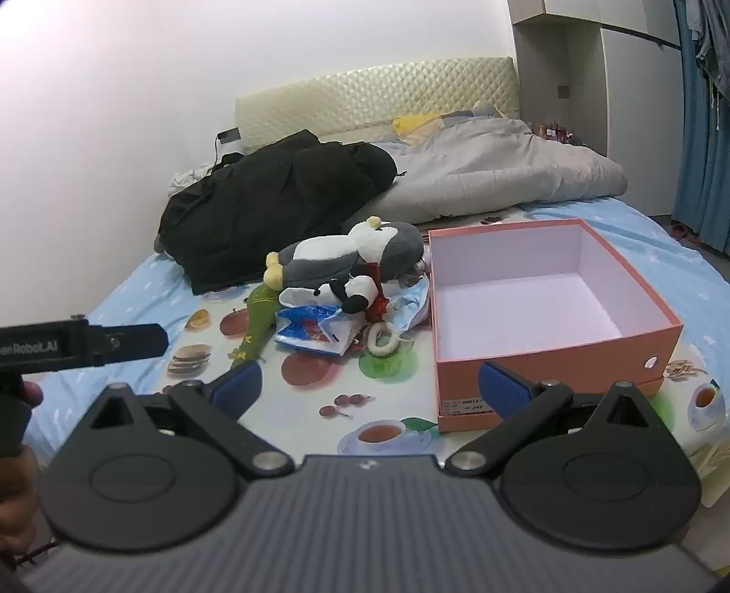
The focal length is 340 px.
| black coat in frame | yep |
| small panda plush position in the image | (351, 292) |
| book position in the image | not in frame |
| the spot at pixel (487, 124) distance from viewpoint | 4.5 ft |
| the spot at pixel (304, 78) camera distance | 6.1 ft |
